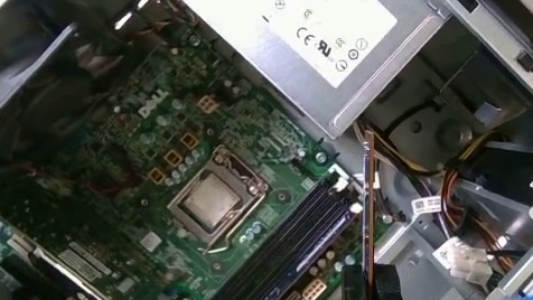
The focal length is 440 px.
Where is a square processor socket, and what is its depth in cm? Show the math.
Location: (212, 205)
Edges: (191, 233), (248, 167)
Span in the image = √((248 − 191)² + (233 − 167)²) = 87 px
Actual span ≈ 6.7 cm
Distance = focal length × actual span / span in the image = 440 × 6.7 / 87 = 33.9 cm
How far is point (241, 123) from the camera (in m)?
0.34
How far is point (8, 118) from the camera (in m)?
0.21
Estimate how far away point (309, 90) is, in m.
0.20
